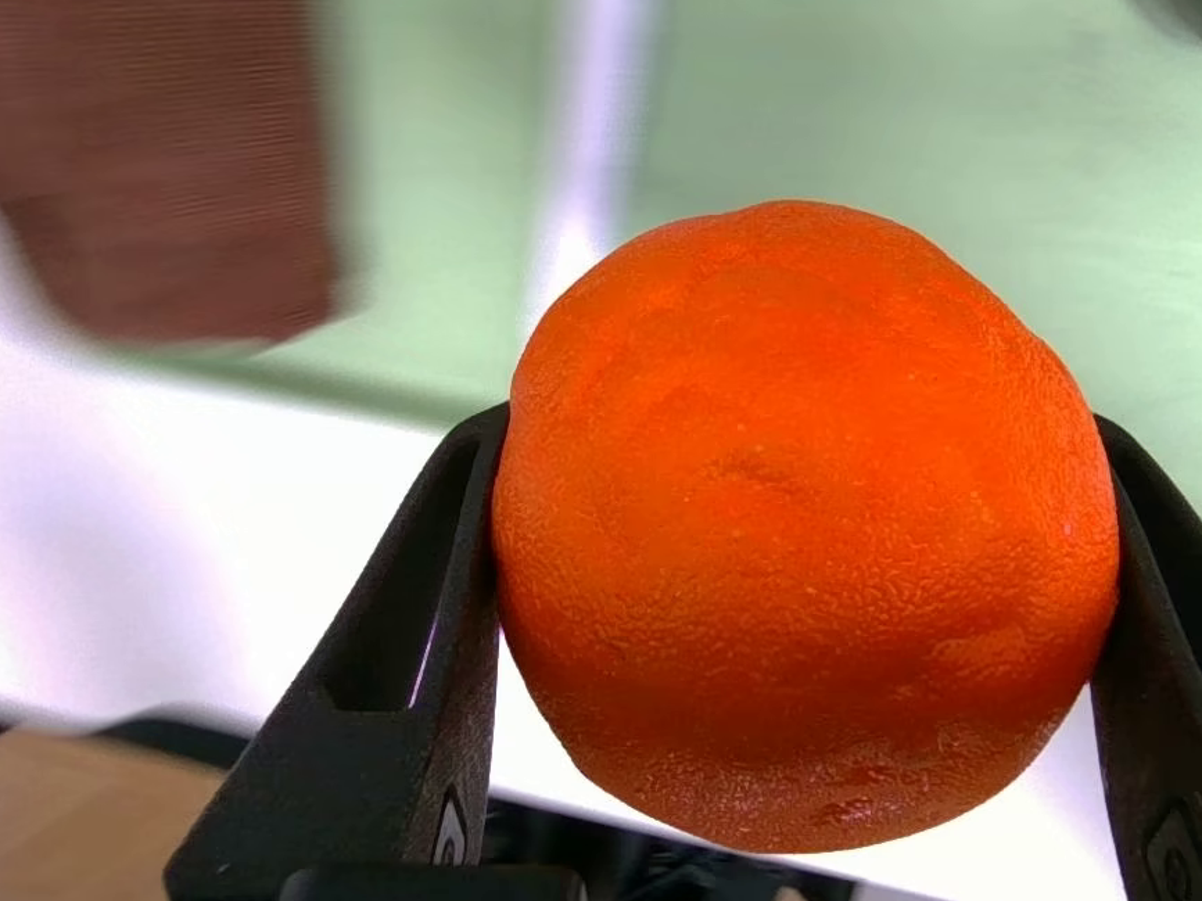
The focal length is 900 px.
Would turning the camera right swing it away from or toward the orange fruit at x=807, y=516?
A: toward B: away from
A
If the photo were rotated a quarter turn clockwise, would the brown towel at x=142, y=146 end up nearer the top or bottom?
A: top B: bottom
A
